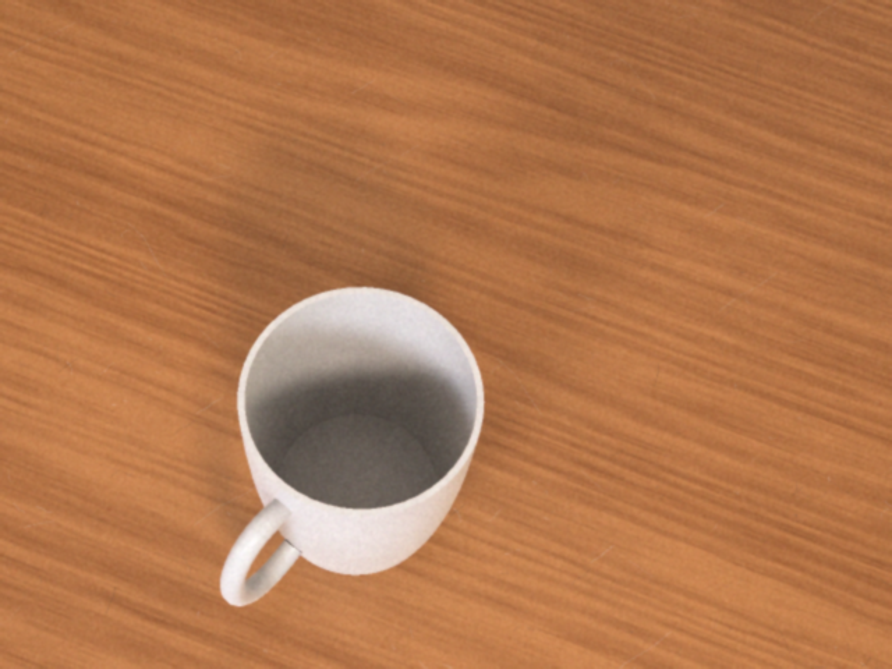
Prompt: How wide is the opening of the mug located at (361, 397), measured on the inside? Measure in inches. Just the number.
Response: 3.7

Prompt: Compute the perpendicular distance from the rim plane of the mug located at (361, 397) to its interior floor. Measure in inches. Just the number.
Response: 4.7

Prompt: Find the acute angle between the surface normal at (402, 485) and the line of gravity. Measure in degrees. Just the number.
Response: 0

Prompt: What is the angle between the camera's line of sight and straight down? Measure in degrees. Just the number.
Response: 25

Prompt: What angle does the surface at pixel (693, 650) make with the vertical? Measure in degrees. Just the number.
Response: 90

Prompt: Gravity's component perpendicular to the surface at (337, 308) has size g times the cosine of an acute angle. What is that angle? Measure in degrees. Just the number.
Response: 90

